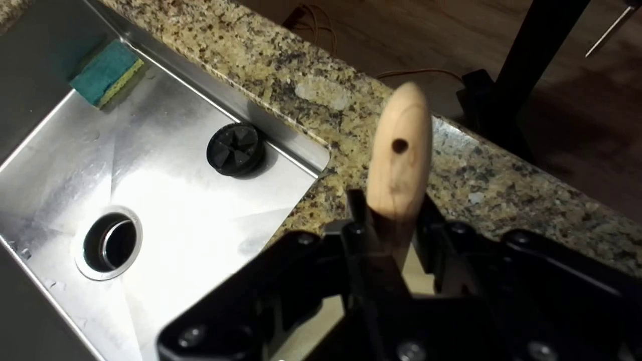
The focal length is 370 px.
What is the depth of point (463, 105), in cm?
122.6
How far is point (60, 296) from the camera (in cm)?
53.7
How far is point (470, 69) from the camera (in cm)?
126.4
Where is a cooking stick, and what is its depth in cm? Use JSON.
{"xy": [401, 151], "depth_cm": 13.5}
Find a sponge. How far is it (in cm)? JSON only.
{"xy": [108, 73], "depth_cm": 62.3}
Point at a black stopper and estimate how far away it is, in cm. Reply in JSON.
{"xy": [235, 149], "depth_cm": 53.5}
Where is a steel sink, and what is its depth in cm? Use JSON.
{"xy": [175, 211], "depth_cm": 55.7}
